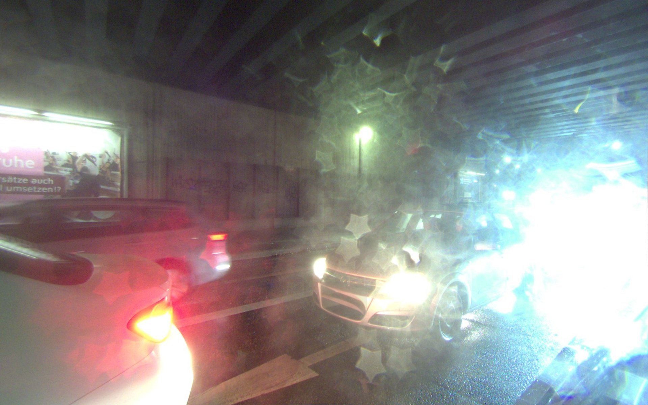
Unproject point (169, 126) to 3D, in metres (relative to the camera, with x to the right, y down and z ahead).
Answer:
(-4.73, -2.21, 10.58)

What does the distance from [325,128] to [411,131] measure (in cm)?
700

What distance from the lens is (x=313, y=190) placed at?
48.1 feet

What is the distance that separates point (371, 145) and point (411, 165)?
375 cm

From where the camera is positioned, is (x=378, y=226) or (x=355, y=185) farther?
(x=355, y=185)

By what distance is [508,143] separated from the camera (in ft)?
76.2

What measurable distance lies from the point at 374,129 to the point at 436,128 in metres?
3.39

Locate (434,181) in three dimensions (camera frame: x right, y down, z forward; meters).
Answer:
(7.33, -1.06, 21.45)

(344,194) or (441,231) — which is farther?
(344,194)

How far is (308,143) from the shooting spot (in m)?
14.4

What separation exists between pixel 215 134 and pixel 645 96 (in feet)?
51.1

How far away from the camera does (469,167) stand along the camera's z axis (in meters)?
25.0

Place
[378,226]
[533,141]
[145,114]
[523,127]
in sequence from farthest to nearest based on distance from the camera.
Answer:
[533,141] → [523,127] → [145,114] → [378,226]

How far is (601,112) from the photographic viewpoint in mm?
14949

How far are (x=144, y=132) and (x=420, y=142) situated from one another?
50.4 ft

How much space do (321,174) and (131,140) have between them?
759cm

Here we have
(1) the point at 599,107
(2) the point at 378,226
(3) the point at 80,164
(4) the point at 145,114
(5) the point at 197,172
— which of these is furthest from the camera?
(1) the point at 599,107

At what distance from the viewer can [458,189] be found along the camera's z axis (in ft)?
77.4

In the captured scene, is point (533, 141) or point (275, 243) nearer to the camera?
point (275, 243)

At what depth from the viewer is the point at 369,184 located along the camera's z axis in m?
17.2

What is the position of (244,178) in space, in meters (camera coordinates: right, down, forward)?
(-2.77, -0.73, 12.39)

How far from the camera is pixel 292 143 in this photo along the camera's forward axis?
13.9 meters

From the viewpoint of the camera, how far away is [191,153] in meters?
11.0
